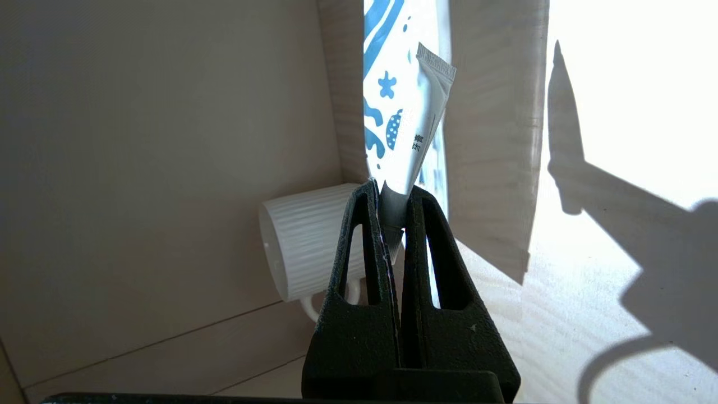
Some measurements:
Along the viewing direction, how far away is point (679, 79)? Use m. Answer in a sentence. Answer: Point (679, 79) sits 0.13 meters from the camera.
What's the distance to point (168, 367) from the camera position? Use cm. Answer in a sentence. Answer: The z-distance from the camera to point (168, 367) is 37 centimeters.
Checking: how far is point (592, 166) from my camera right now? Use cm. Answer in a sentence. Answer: In this image, the depth of point (592, 166) is roughly 16 centimeters.
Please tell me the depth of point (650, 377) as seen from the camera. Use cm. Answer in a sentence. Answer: Point (650, 377) lies at roughly 16 centimeters from the camera.
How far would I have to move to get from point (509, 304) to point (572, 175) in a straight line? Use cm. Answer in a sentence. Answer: The estimated distance from point (572, 175) to point (509, 304) is 9 centimeters.
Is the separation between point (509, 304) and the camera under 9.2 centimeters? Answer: No.
